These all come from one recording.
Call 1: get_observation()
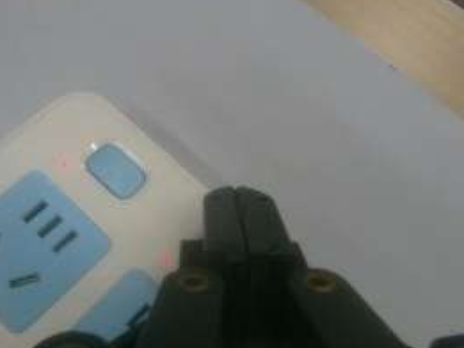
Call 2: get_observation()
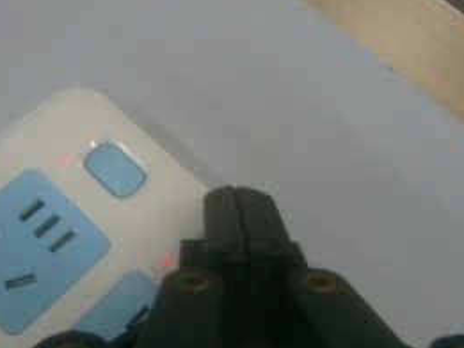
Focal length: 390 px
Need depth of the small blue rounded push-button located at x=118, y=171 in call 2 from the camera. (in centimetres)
Around 11.5 centimetres.
